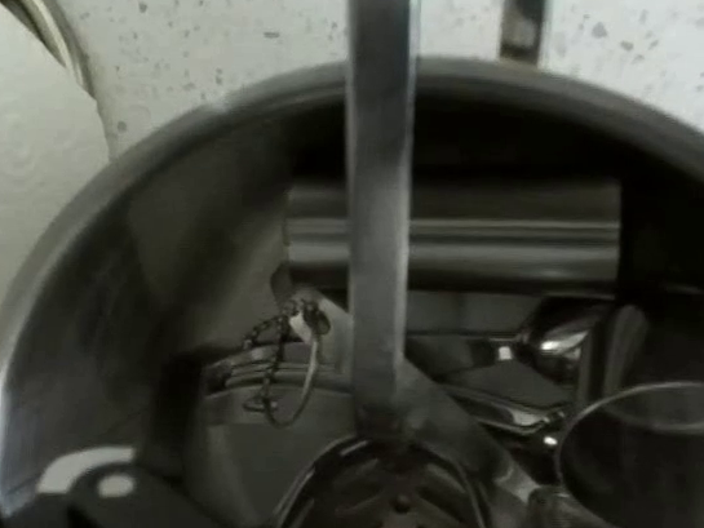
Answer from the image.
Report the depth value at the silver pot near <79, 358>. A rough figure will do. 0.20 metres, roughly.
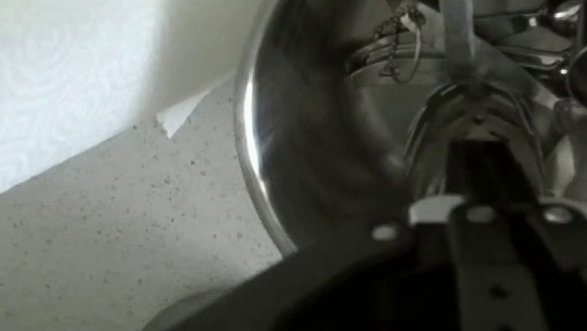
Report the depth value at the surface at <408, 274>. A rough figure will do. 0.12 metres, roughly.
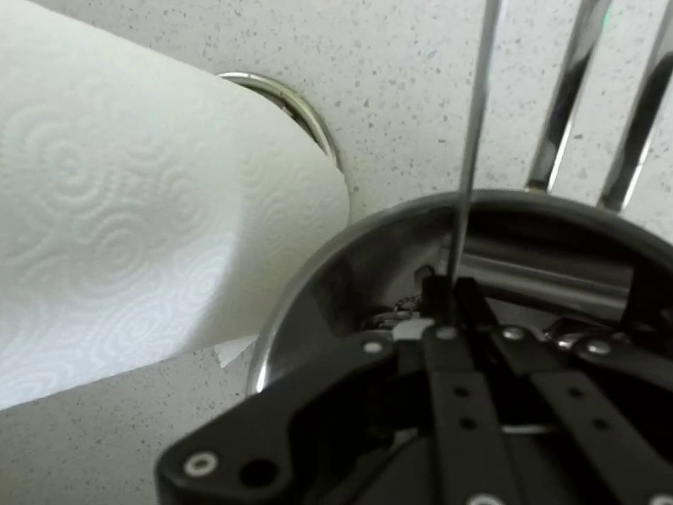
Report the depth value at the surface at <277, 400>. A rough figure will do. 0.10 metres, roughly.
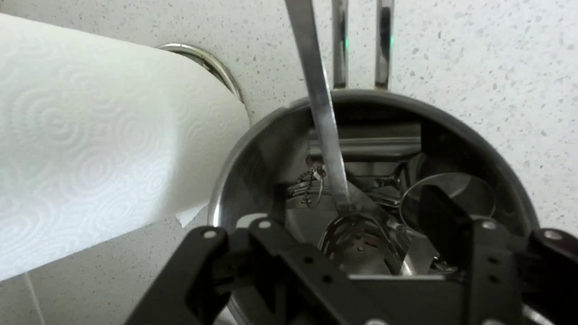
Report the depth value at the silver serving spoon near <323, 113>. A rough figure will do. 0.16 metres, roughly.
